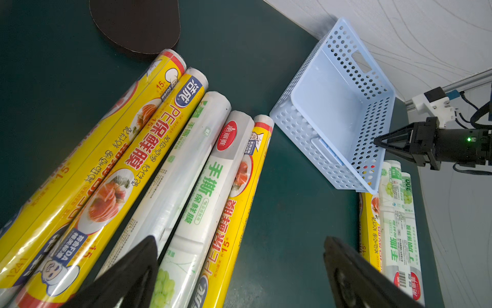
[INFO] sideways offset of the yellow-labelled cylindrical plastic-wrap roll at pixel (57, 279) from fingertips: left 17 cm
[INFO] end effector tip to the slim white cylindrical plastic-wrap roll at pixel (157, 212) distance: 14 cm
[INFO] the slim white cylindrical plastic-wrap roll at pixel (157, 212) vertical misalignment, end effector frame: down 6 cm
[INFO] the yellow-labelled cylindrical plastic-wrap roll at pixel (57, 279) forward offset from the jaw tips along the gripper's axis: 3 cm
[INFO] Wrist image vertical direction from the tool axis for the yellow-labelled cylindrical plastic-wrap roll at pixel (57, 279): down
